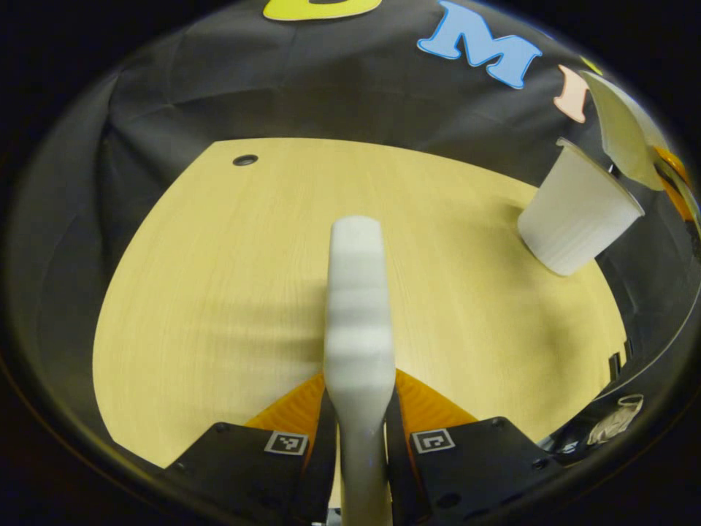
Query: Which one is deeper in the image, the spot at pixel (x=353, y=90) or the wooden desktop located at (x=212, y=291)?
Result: the spot at pixel (x=353, y=90)
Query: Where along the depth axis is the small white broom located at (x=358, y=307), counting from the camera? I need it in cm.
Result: 11.2 cm
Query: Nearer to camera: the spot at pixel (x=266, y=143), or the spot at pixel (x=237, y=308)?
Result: the spot at pixel (x=237, y=308)
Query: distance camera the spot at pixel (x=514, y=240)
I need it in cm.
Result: 35.0 cm
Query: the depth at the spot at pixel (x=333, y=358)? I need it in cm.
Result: 10.0 cm
